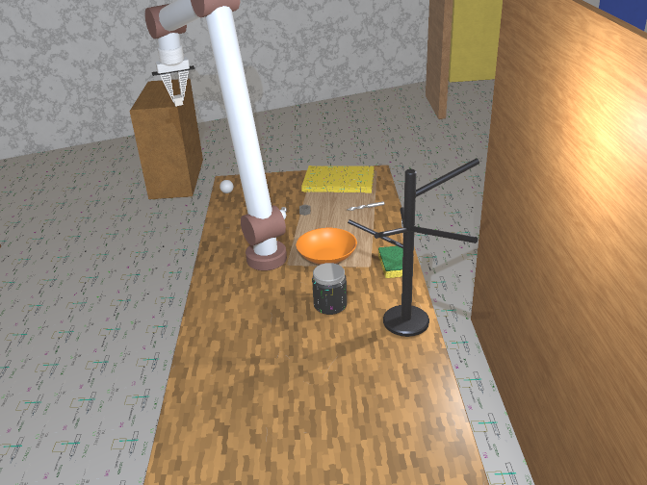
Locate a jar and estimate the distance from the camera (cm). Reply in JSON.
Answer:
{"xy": [329, 289], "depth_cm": 139.6}

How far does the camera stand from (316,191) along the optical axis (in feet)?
6.434

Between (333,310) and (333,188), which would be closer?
(333,310)

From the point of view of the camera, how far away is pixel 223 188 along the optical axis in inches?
77.12

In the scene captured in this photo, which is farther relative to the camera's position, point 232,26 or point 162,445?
point 232,26

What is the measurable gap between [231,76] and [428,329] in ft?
2.363

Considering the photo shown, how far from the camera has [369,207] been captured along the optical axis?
1.857 metres

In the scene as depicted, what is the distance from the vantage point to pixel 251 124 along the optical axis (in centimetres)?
147.9

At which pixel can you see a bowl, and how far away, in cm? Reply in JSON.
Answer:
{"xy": [326, 245], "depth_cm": 168.2}

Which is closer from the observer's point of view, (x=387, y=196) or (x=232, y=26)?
(x=232, y=26)

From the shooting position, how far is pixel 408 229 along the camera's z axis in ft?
4.156

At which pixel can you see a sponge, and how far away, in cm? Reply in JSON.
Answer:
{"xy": [391, 261], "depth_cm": 156.8}

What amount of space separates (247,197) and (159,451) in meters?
0.650

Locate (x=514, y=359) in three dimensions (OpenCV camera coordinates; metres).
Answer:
(0.584, 0.358, 1.960)

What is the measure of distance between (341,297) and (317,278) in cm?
7.4

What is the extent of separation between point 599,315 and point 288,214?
877mm

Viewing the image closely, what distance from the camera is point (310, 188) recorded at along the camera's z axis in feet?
6.424

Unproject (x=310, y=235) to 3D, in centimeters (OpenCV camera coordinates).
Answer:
(-3.5, -1.9, 168.1)

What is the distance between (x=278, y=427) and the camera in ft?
3.818

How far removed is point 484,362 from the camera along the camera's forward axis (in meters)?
2.280

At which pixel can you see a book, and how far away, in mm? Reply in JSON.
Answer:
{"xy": [338, 179], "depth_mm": 1984}
